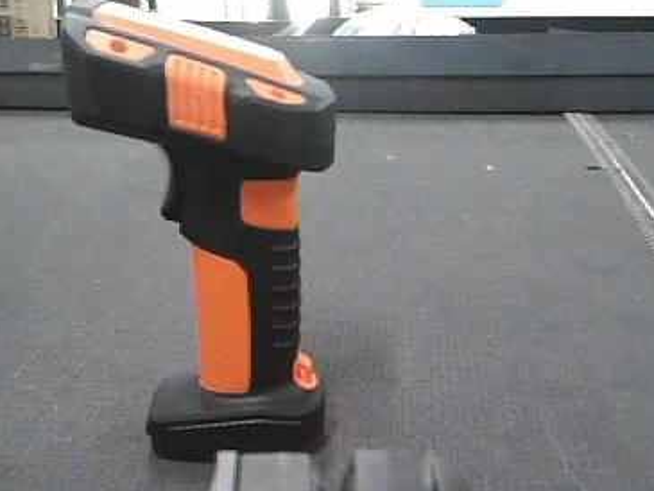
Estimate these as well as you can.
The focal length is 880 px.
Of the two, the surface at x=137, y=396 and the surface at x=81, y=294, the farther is the surface at x=81, y=294.
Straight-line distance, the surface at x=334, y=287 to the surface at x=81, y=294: 0.155 m.
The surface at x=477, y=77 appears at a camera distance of 0.961 m.
